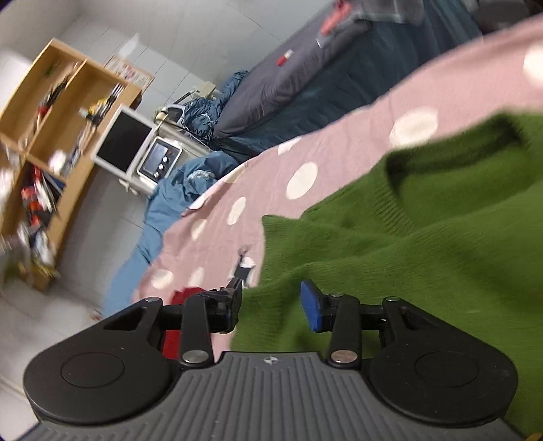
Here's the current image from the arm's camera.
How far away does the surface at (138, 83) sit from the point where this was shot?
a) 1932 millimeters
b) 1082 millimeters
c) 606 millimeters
a)
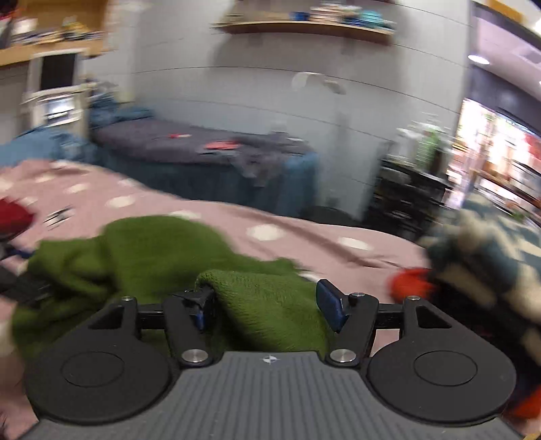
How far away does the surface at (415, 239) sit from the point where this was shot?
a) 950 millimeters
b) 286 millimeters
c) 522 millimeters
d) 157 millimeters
a)
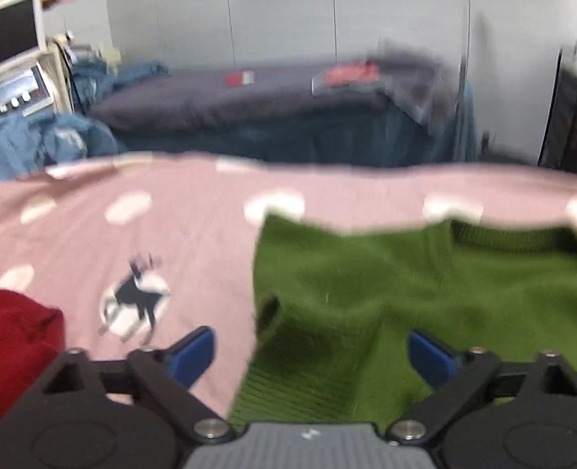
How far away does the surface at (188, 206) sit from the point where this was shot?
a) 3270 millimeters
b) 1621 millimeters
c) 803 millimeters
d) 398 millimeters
d)
